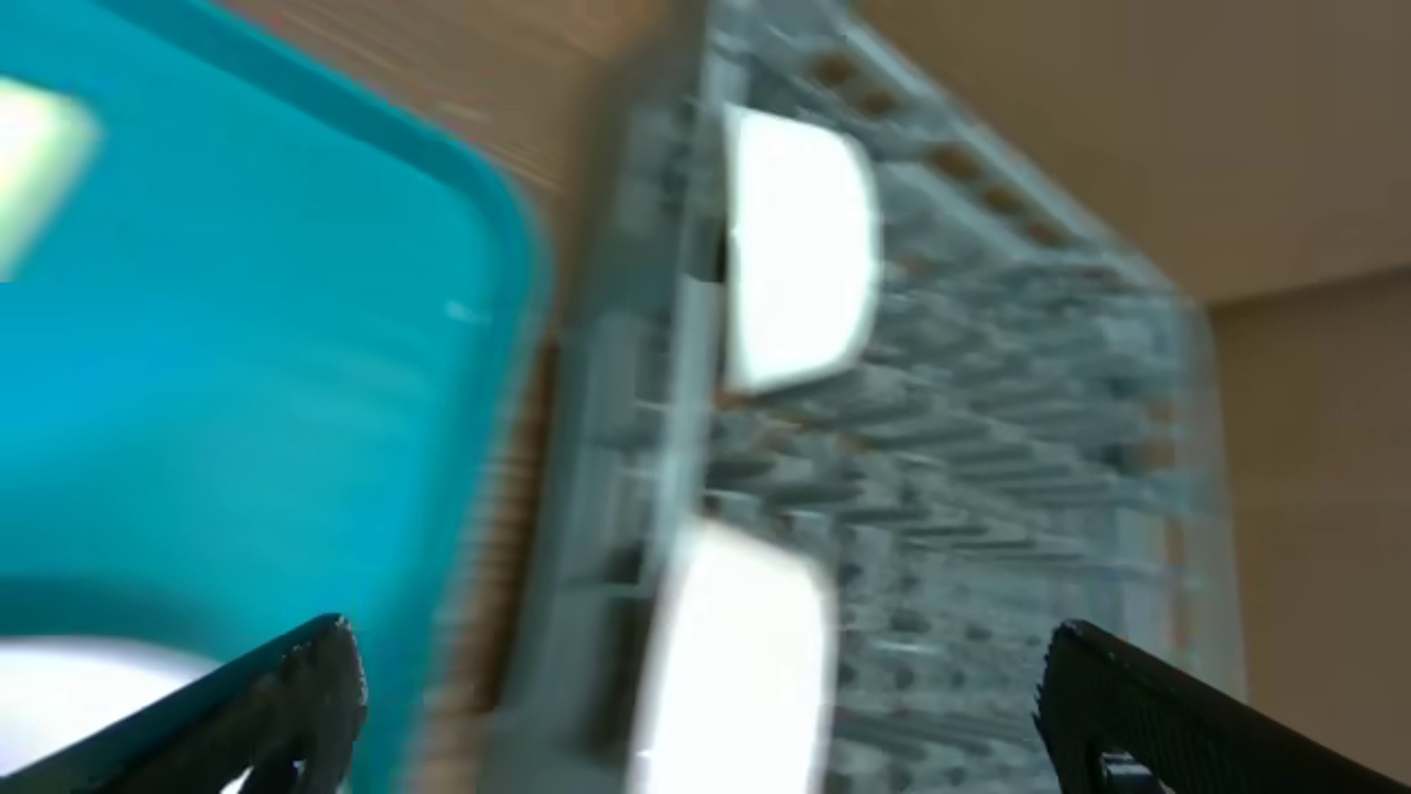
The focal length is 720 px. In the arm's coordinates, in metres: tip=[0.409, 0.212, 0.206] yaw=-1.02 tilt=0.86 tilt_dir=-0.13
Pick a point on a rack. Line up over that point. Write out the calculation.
Rack: pixel (968, 442)
Going straight down, the gripper lands at: (367, 580)
Error right in the picture ≈ 0.349 m
Error up in the picture ≈ 0.078 m
Picture right, in the arm's axes = (cos(yaw), sin(yaw)) = (cos(-1.02), sin(-1.02)) = (0.523, -0.852)
Picture up, in the arm's axes = (-sin(yaw), cos(yaw)) = (0.852, 0.523)
Move = error right · picture right + error up · picture up = 0.349 · (0.523, -0.852) + 0.078 · (0.852, 0.523) = (0.249, -0.257) m
New position = tip + move = (0.409, 0.212) + (0.249, -0.257) = (0.658, -0.045) m
Length of the move = √(0.249² + (-0.257)²) = 0.358 m
Already lined up (within 0.02 m)? 0.358 ≥ 0.02, so no
